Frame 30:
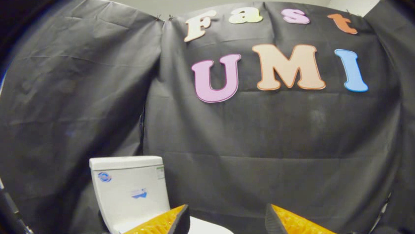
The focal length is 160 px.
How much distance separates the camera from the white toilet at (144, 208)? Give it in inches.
It's roughly 23 inches from the lens.

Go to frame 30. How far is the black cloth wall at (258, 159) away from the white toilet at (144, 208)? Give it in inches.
My estimate is 24 inches.

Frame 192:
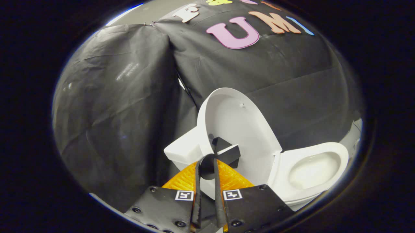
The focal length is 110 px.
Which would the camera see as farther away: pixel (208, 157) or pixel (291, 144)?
The more distant is pixel (291, 144).

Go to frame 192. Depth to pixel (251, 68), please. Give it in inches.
About 20 inches.

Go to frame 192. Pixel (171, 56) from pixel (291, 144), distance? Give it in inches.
roughly 44 inches

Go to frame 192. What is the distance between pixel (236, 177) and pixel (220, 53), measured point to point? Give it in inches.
Straight line: 28 inches.

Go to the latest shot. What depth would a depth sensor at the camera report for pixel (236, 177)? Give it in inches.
4 inches.

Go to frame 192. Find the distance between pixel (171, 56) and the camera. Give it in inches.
Pixel (171, 56) sits about 22 inches away.

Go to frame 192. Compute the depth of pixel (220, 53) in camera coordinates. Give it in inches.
About 21 inches from the camera.

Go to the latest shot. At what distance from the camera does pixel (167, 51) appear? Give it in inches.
20 inches from the camera.

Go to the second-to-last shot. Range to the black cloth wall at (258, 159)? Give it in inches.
It's about 28 inches away.

